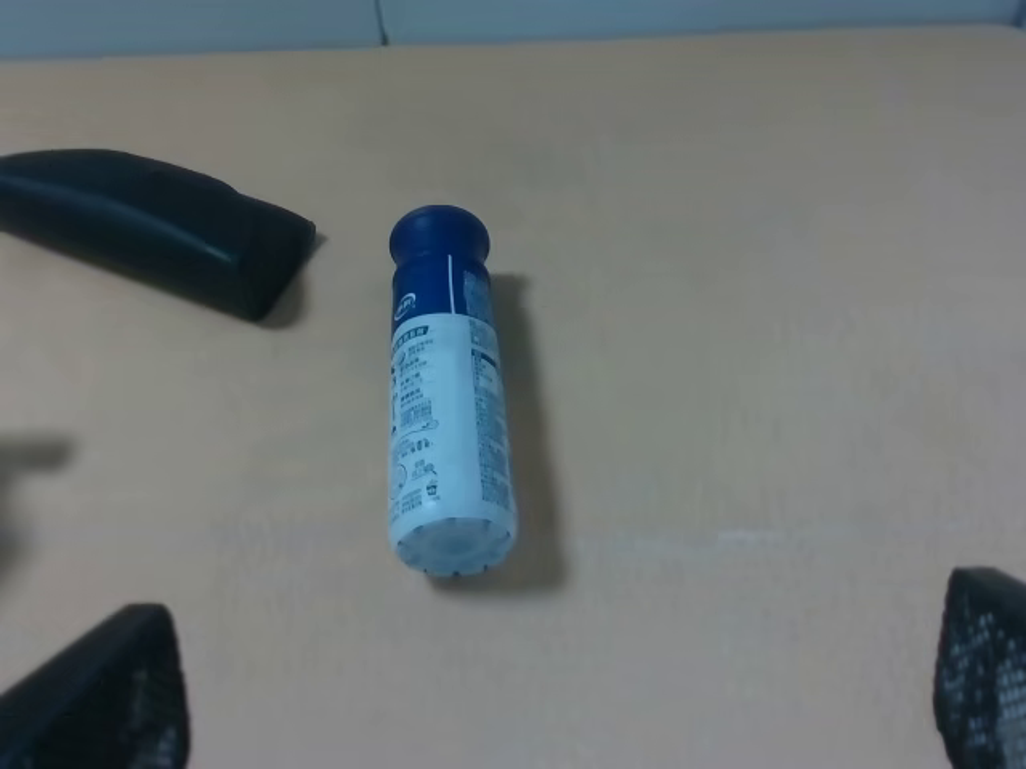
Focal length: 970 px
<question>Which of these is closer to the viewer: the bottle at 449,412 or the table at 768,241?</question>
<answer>the bottle</answer>
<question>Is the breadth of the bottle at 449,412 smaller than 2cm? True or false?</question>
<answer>false</answer>
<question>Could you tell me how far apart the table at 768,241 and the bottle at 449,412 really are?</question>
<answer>about 9.8in</answer>
